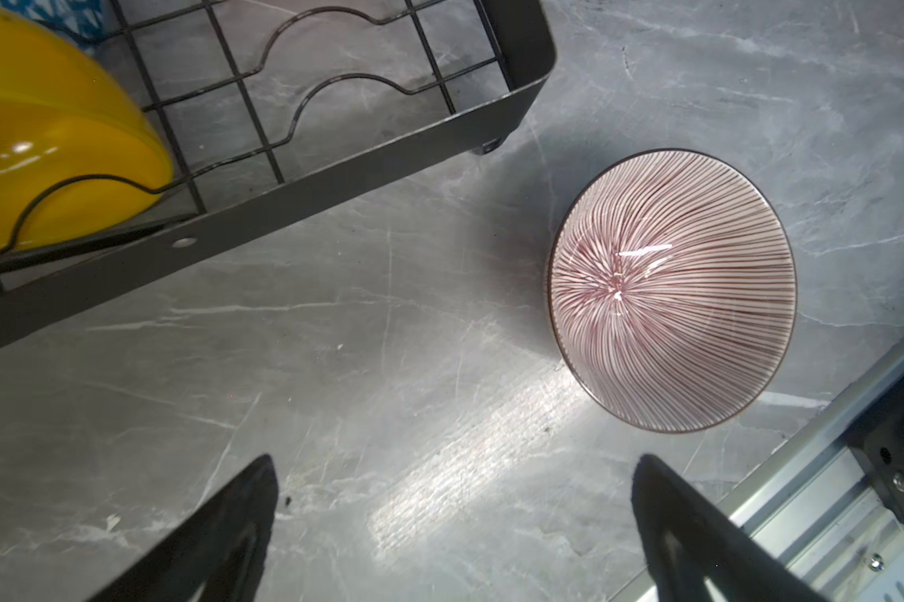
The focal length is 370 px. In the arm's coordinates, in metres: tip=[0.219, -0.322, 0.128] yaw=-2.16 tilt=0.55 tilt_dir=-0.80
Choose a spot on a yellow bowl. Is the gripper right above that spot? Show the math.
Yellow bowl: pixel (41, 103)
Going straight down, the gripper lands at: (435, 379)
Gap right in the picture ≈ -0.116 m
Gap up in the picture ≈ 0.094 m
Picture right, in the arm's axes = (cos(yaw), sin(yaw)) = (cos(-2.16), sin(-2.16)) = (-0.556, -0.831)
Picture up, in the arm's axes = (-sin(yaw), cos(yaw)) = (0.831, -0.556)
Move = gap right × picture right + gap up × picture up = -0.116 × (-0.556, -0.831) + 0.094 × (0.831, -0.556) = (0.143, 0.044) m
Goal = tip + move = (0.219, -0.322) + (0.143, 0.044) = (0.362, -0.278) m
Length of the move = √(0.143² + 0.044²) = 0.150 m
Lined up (within 0.02 m)? 0.150 ≥ 0.02, so no
